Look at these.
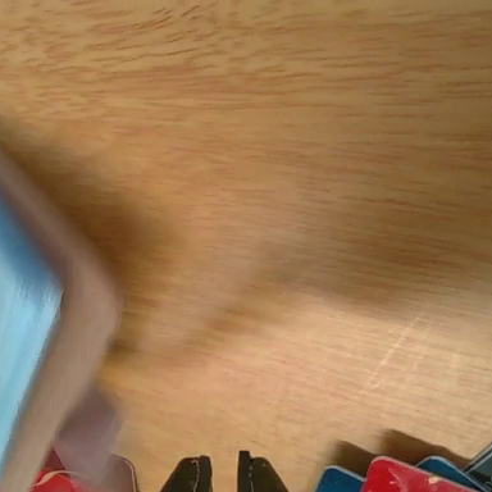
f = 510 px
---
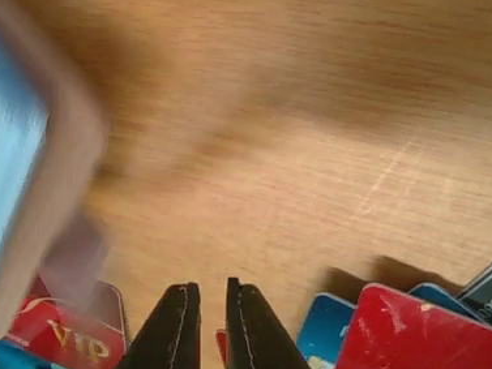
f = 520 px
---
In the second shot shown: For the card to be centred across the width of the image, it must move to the left.
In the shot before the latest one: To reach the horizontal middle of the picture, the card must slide left.
